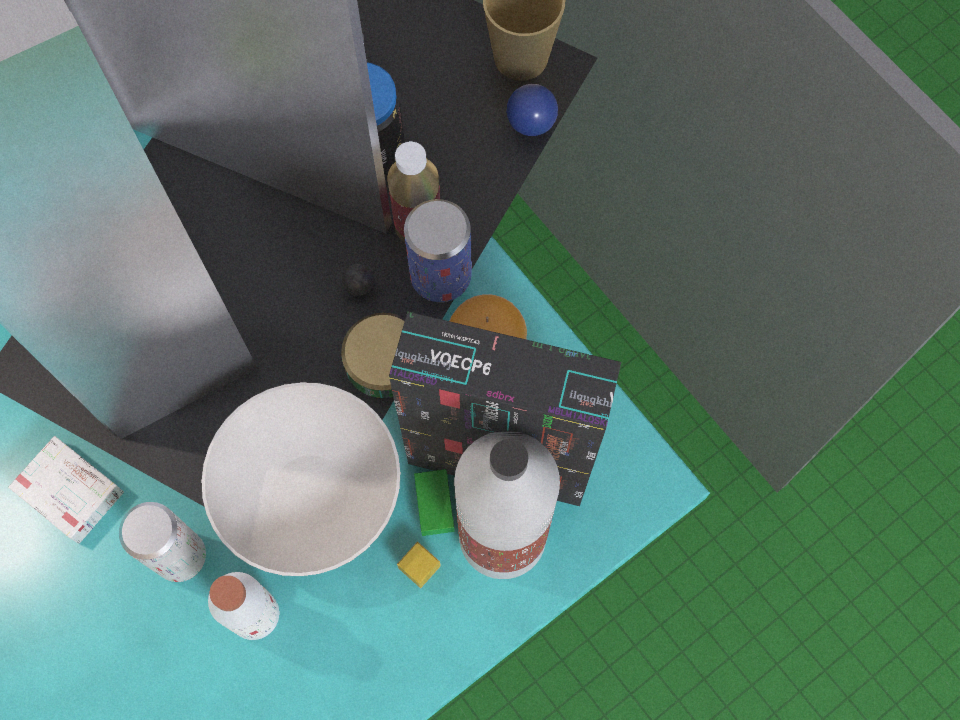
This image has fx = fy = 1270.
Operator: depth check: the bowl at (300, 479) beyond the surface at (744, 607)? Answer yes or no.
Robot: No
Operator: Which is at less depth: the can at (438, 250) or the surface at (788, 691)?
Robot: Comparing the can at (438, 250) with the surface at (788, 691), the nearer to the camera is the can at (438, 250).
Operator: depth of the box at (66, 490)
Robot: From the viewpoint of this photo, the box at (66, 490) is 4.1 feet away.
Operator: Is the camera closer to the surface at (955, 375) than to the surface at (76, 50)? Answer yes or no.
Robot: No
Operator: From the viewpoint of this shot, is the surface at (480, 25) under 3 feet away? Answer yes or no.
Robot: No
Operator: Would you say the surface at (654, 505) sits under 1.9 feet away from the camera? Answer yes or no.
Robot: No
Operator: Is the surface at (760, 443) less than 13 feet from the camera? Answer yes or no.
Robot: Yes
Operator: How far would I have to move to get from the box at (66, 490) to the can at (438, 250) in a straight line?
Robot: The estimated distance from the can at (438, 250) to the box at (66, 490) is 1.4 feet.
